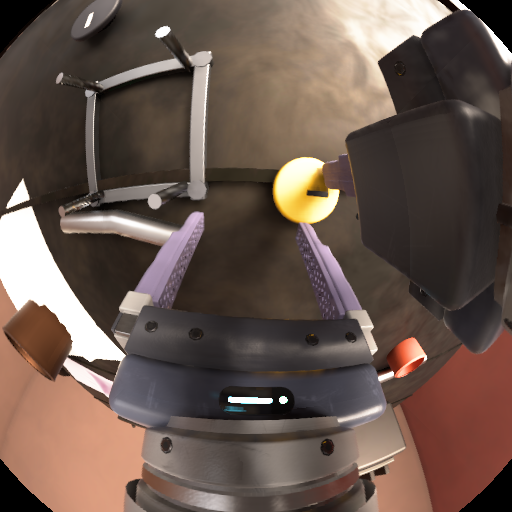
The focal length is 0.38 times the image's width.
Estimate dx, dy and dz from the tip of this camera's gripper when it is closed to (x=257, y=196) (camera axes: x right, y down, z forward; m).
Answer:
(0.006, -0.030, 0.013)

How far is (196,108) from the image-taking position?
0.424ft

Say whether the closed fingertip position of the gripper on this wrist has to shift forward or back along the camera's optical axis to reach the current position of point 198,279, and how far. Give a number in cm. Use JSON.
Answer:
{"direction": "forward", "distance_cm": 5.6}

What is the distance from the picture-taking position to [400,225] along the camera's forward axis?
3.0cm

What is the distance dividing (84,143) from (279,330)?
0.263 m

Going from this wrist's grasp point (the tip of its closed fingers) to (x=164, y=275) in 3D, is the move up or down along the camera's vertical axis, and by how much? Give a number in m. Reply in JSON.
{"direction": "down", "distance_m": 0.036}

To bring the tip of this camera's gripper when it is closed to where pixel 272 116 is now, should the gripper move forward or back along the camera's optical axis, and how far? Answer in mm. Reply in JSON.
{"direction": "back", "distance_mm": 23}

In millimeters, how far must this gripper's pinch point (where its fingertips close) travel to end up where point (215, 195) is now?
48

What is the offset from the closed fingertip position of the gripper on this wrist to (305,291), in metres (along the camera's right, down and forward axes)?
(0.065, 0.070, 0.069)

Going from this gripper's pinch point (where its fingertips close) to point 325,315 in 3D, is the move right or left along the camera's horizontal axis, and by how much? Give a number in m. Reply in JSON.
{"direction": "right", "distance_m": 0.041}

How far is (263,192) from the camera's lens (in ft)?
0.583

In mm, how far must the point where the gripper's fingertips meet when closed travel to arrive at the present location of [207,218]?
50

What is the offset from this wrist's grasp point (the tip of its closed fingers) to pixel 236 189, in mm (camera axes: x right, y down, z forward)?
(-14, -36, 10)

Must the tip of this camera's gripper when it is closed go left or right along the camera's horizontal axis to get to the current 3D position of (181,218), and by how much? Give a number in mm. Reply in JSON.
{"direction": "left", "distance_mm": 71}

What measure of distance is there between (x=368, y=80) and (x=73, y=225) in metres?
0.355

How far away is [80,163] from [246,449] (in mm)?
276

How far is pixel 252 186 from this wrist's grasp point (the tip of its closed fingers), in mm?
39

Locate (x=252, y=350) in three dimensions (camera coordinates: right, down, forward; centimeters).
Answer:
(-0.1, 2.8, 5.3)

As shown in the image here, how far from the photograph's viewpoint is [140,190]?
0.161 m

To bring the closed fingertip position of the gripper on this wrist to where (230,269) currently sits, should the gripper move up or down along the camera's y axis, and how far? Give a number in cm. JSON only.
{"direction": "down", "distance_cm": 4.1}
